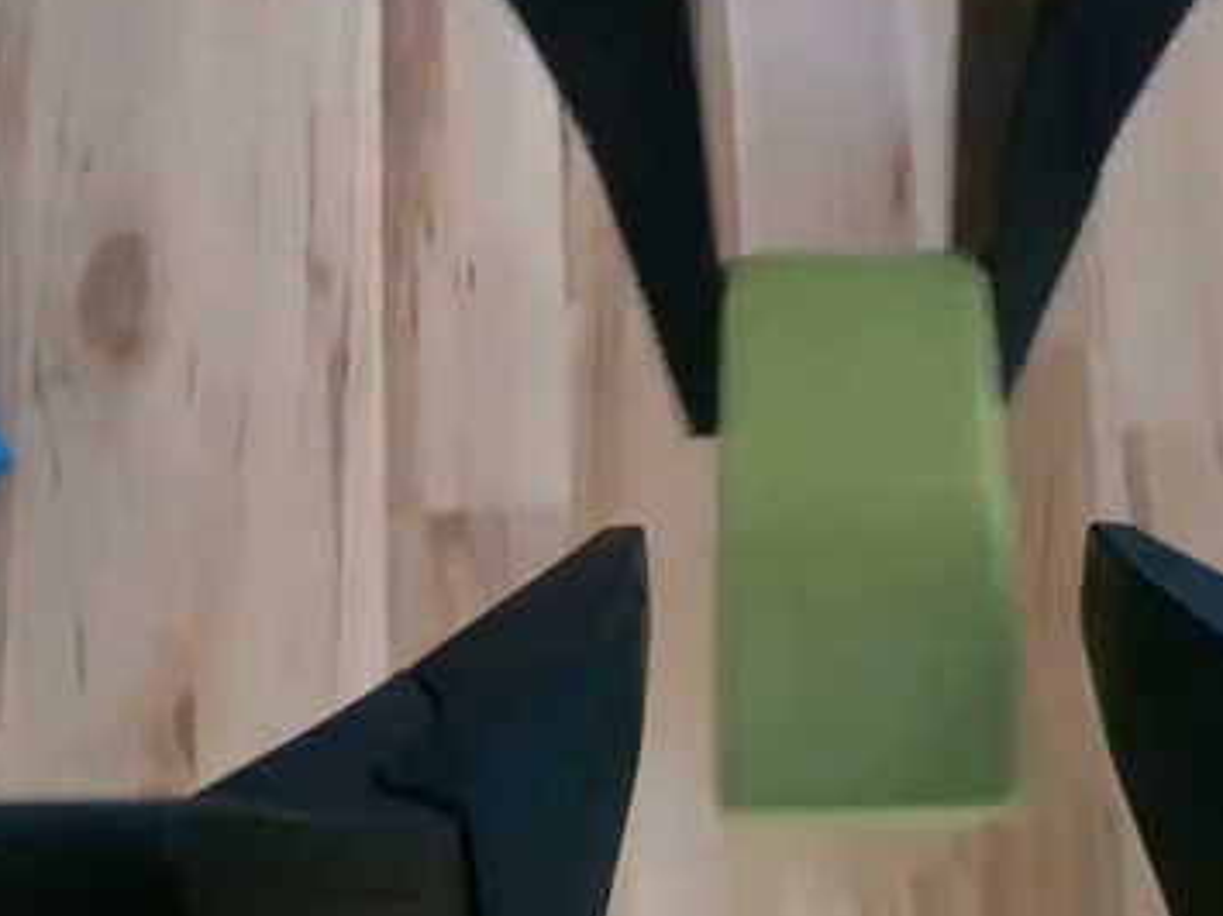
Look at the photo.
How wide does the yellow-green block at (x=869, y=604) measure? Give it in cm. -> 3.0 cm
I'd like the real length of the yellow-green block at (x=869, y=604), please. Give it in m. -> 0.058 m
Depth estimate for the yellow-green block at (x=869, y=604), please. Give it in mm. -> 111 mm
